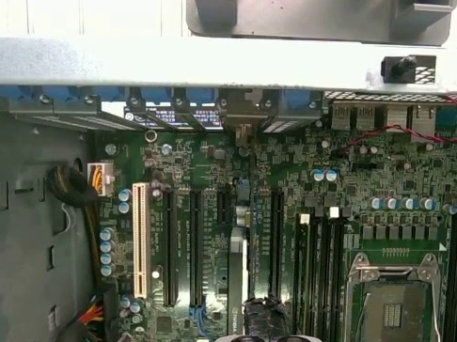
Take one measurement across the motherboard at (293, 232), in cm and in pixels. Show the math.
True size ≈ 27.2 cm
Opposite edges: (101, 229), (452, 236)
Apparent size = √((452 − 101)² + (236 − 229)²) = 351 px
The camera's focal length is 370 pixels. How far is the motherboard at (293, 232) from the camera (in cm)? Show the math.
Distance = focal length × true size ÷ apparent size = 370 × 27.2 ÷ 351 = 28.7 cm
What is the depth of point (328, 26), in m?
0.29
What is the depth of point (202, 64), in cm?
12.8
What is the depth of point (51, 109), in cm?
16.8
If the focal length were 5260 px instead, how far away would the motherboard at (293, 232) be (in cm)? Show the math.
Distance = focal length × true size ÷ apparent size = 5260 × 27.2 ÷ 351 = 407.6 cm
